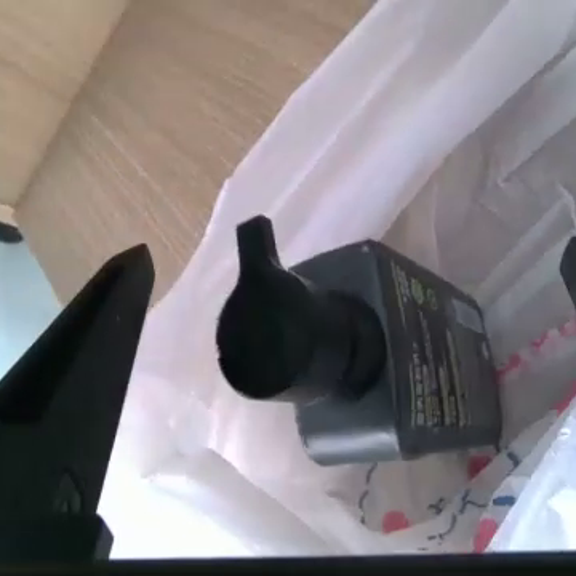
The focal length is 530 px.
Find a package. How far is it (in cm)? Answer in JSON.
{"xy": [503, 127], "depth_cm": 23.5}
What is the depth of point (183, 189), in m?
0.36
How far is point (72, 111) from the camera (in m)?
0.47
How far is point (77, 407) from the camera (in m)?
0.09
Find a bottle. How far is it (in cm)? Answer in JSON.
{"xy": [354, 341], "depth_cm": 13.5}
